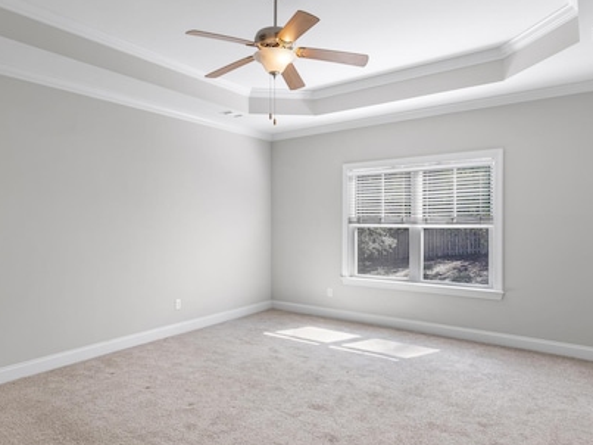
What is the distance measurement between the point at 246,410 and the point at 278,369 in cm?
87

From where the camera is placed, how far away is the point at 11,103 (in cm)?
362

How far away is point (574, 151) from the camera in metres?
4.36

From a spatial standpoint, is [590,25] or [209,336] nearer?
[590,25]

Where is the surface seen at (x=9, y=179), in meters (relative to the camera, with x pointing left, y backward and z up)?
(2.42, -3.61, 0.37)

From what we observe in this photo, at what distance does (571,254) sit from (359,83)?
2.73 m

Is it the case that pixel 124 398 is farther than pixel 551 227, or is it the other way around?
pixel 551 227

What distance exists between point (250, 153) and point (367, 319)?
2.68m

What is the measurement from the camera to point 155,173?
4846 mm

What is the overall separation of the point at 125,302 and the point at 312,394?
7.39 ft

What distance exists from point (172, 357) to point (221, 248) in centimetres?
175

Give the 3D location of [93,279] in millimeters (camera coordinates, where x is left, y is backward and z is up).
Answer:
(1992, -4265, -553)

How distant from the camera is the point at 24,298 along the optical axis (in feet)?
12.2

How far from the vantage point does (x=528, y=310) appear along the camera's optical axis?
462 centimetres

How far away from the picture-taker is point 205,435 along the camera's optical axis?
9.10ft

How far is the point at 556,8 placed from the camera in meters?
3.32

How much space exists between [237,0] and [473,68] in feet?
8.08

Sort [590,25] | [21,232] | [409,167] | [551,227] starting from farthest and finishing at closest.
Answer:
1. [409,167]
2. [551,227]
3. [21,232]
4. [590,25]

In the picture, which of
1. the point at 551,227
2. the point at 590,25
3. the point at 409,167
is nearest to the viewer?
the point at 590,25

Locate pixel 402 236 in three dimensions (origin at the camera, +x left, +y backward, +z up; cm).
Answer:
(-129, -557, -17)

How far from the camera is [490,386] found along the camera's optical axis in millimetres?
3655

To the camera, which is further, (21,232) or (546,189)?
(546,189)

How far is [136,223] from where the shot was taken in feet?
15.3
